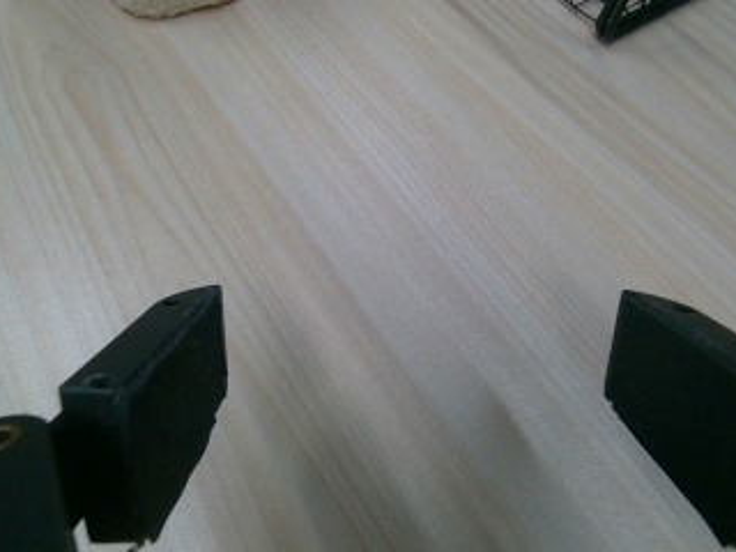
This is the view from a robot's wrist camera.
| distant one of pixel (458,495), pixel (327,49) | pixel (327,49) |
| line length pixel (419,240) to pixel (511,486) | 71 millimeters |
| more distant of pixel (511,486) / pixel (419,240) | pixel (419,240) |
| sensor-to-pixel (557,240) distance | 151 millimeters |
| depth reading for pixel (83,304) | 137 millimeters |
| distance camera to pixel (261,415) | 127 millimeters |
